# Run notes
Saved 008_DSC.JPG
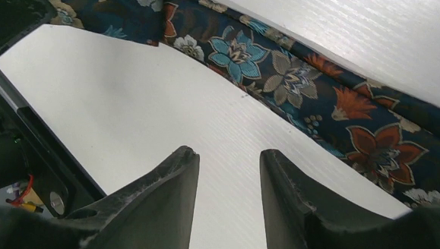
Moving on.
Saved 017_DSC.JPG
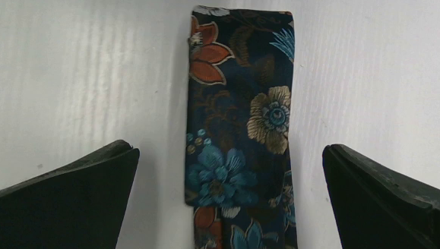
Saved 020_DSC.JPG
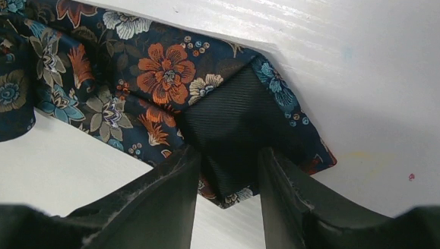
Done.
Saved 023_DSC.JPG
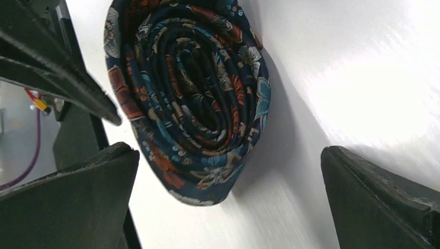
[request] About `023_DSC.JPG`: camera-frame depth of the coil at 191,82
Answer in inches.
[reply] approx. 7.2 inches
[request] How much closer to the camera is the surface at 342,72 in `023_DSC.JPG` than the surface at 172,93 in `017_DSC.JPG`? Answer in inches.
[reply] 1.1 inches
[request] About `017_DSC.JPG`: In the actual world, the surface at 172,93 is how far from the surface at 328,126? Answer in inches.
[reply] approx. 3.6 inches
